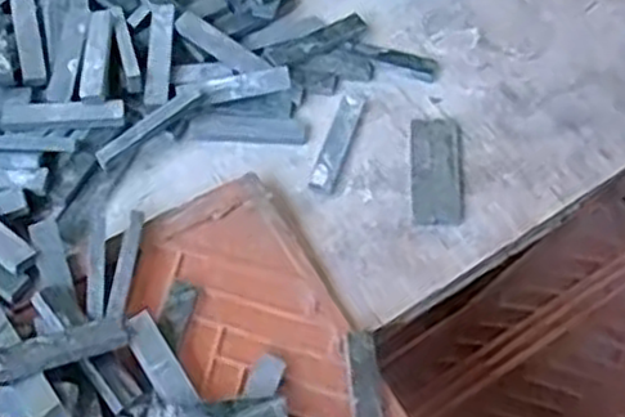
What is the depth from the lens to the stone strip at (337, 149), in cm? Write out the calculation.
Opposite edges: (355, 92), (318, 192)
Actual size parallel to the image plane ≈ 5.5 cm
Size in pixels = √((355 − 318)² + (192 − 92)²) = 107 px
Focal length ≈ 890 px
Distance = focal length × actual size ÷ size in pixels = 890 × 5.5 ÷ 107 = 45.7 cm
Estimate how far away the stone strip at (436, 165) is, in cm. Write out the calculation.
Opposite edges: (434, 119), (438, 225)
Actual size parallel to the image plane ≈ 5.5 cm
Size in pixels = √((438 − 434)² + (225 − 119)²) = 106 px
Distance = focal length × actual size ÷ size in pixels = 890 × 5.5 ÷ 106 = 46.2 cm
